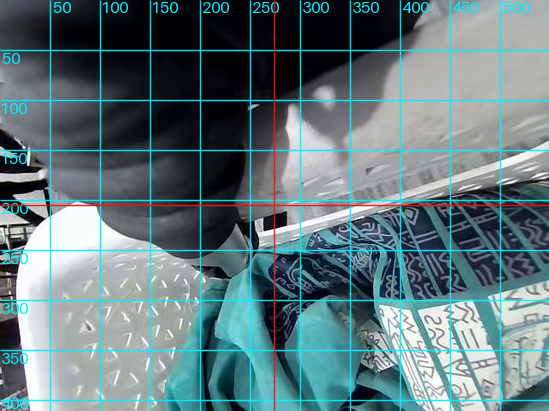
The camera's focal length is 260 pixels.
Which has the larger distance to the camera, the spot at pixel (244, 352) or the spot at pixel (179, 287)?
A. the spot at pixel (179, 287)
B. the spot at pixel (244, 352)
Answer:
A. the spot at pixel (179, 287)
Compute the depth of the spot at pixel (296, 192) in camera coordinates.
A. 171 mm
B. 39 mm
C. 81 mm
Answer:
C. 81 mm
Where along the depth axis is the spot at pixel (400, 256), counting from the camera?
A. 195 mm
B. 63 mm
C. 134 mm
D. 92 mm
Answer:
C. 134 mm
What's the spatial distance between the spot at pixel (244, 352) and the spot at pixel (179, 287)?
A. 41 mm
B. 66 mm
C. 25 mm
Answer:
B. 66 mm
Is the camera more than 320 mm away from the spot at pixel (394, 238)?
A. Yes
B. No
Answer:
B. No
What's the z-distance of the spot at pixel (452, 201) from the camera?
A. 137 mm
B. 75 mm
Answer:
A. 137 mm
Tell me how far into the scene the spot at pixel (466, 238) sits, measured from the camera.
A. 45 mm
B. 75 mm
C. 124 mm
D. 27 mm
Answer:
C. 124 mm
